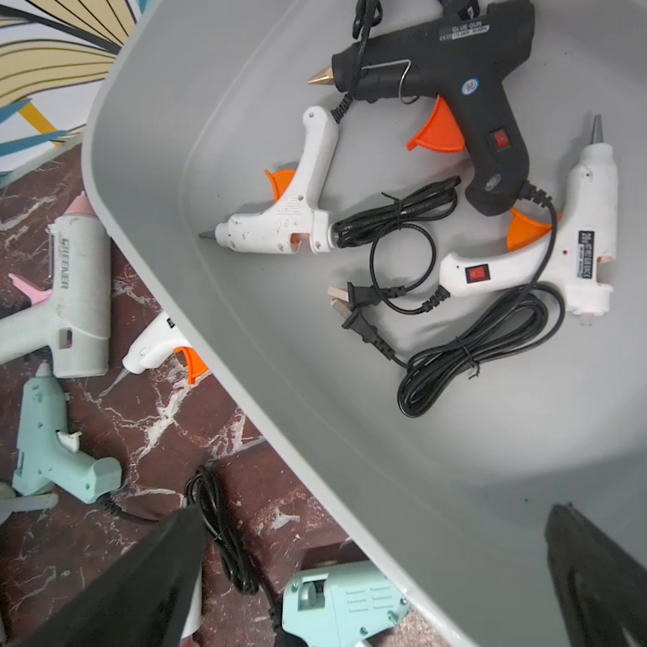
Operator: Swiping on a touchscreen showing this image from the pale glue gun near (65, 324) straight over to the black glue gun near (450, 59), would the swipe go right or left?
Robot: right
Operator: Which is nearer to bumping into the top border of the picture: the pale glue gun near (65, 324) or the black glue gun near (450, 59)?
Robot: the black glue gun
Operator: If a hook dragged the pale glue gun near (65, 324) horizontally until it lined up with the picture's centre, would it move right or left?
Robot: right
Operator: Camera's-eye view: which sideways move, right or left, would risk hitting the small white glue gun near (270, 232)?
Robot: left
